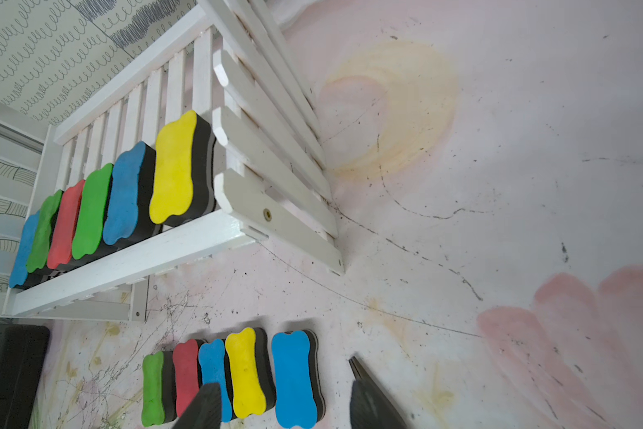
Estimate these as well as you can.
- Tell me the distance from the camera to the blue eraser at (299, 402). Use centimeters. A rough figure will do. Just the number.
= 23
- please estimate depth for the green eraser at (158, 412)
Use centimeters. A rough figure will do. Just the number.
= 30
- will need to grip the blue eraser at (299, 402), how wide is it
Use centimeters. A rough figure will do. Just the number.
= 4
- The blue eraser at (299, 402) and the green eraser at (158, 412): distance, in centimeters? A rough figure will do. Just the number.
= 17
